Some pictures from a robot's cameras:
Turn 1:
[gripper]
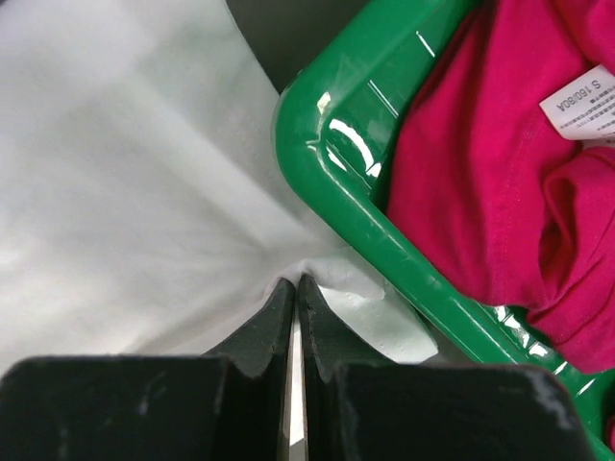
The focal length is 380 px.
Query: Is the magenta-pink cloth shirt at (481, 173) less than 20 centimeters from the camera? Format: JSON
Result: {"estimate": true}
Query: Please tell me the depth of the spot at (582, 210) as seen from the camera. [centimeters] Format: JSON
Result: {"estimate_cm": 14.7}
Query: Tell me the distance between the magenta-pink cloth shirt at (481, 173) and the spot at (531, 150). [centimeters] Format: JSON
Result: {"estimate_cm": 2.6}
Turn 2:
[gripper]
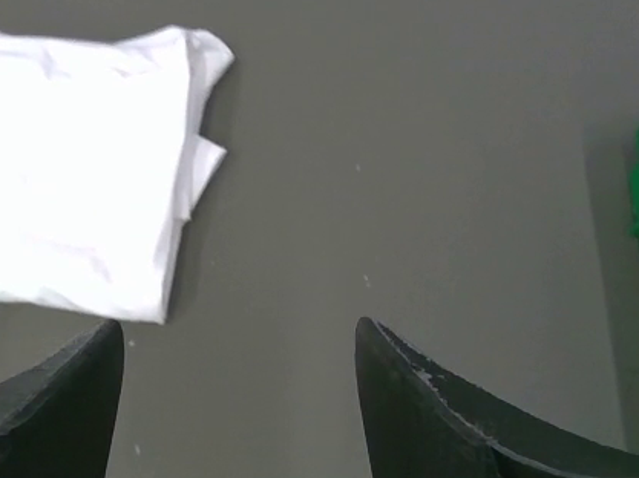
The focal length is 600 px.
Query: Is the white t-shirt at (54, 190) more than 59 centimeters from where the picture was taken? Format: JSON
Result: {"estimate": false}
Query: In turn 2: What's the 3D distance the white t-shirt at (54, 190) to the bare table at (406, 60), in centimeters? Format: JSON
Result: {"estimate_cm": 28.5}
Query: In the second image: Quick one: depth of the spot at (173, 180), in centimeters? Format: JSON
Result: {"estimate_cm": 41.3}
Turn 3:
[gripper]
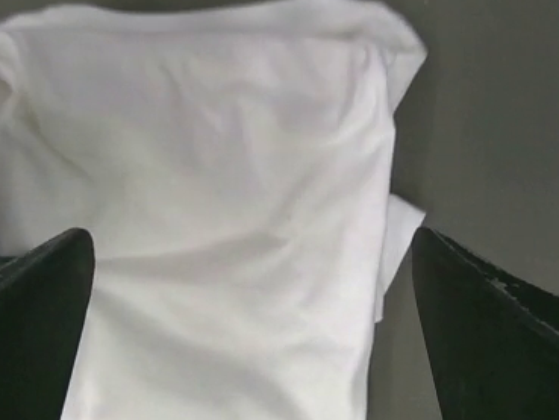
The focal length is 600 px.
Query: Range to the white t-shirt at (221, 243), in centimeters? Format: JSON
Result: {"estimate_cm": 30.7}
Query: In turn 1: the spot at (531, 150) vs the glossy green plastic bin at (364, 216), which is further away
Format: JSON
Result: {"estimate": "spot at (531, 150)"}
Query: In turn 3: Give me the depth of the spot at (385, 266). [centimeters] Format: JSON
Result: {"estimate_cm": 29.0}
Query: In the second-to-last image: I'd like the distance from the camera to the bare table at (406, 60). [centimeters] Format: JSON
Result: {"estimate_cm": 47.4}
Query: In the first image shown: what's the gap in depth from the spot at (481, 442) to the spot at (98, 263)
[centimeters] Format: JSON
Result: {"estimate_cm": 11.5}
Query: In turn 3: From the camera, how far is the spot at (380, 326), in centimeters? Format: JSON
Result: {"estimate_cm": 32.6}
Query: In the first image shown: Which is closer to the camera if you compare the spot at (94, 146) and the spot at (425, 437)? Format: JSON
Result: {"estimate": "spot at (425, 437)"}
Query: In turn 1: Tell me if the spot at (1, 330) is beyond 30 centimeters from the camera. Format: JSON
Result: {"estimate": false}
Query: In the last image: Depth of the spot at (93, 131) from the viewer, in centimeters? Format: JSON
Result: {"estimate_cm": 30.0}
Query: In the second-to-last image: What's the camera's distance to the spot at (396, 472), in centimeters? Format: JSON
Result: {"estimate_cm": 11.0}
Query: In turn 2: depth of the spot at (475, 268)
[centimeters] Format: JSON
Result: {"estimate_cm": 41.3}
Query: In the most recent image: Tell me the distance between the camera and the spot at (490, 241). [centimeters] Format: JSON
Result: {"estimate_cm": 31.2}
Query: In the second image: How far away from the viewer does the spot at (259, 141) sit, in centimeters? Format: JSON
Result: {"estimate_cm": 45.8}
